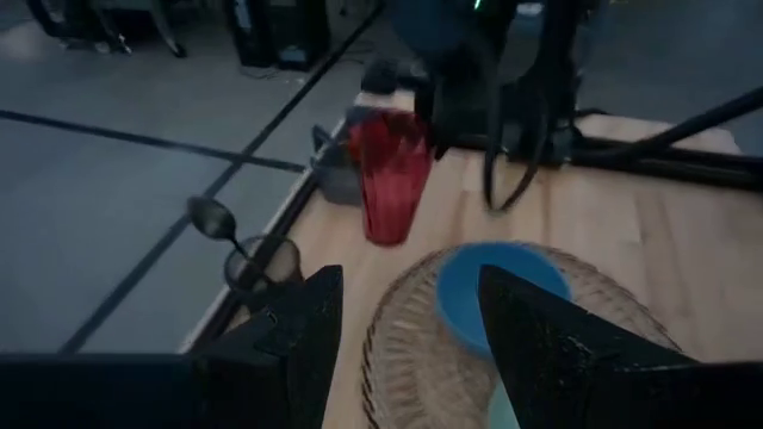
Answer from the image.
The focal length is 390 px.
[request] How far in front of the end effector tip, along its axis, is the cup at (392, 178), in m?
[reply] 0.330
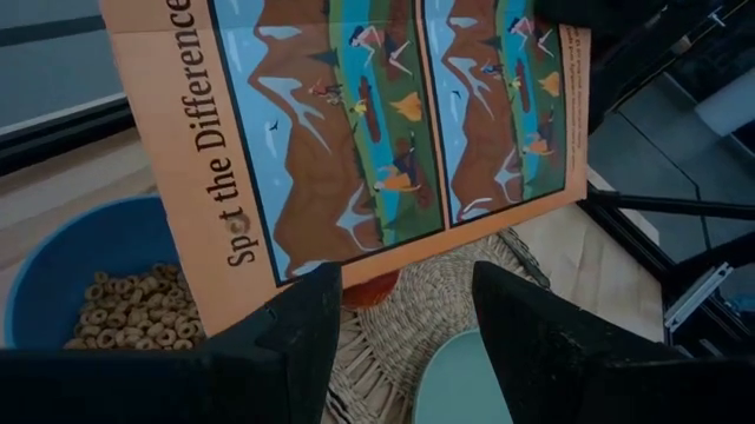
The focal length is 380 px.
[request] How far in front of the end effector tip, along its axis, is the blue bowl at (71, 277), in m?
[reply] 0.118
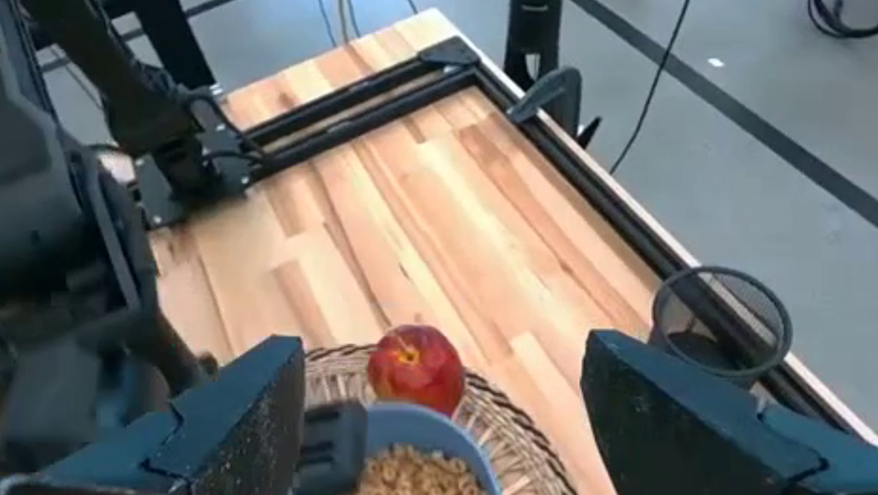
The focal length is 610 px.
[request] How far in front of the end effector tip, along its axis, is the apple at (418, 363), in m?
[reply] 0.304
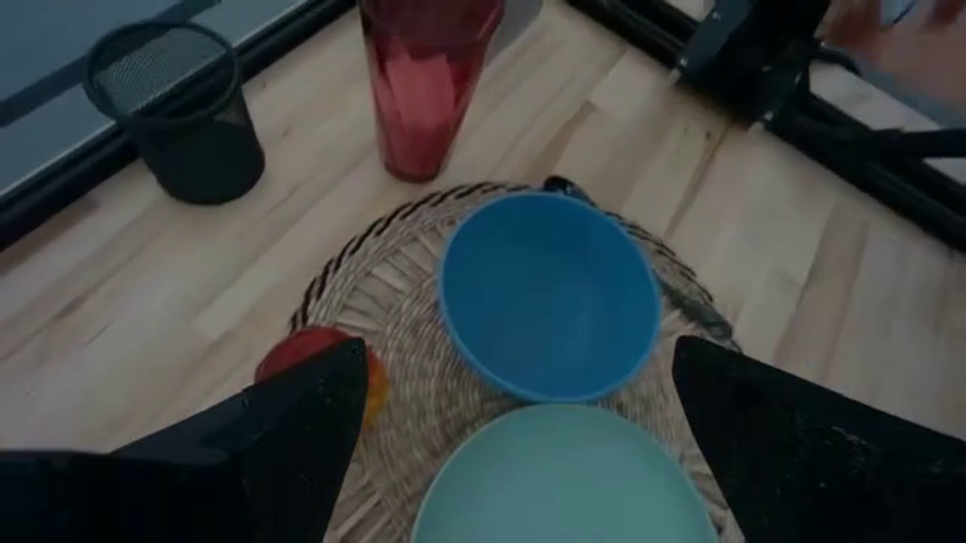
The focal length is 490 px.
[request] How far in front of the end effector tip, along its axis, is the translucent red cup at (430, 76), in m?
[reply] 0.247
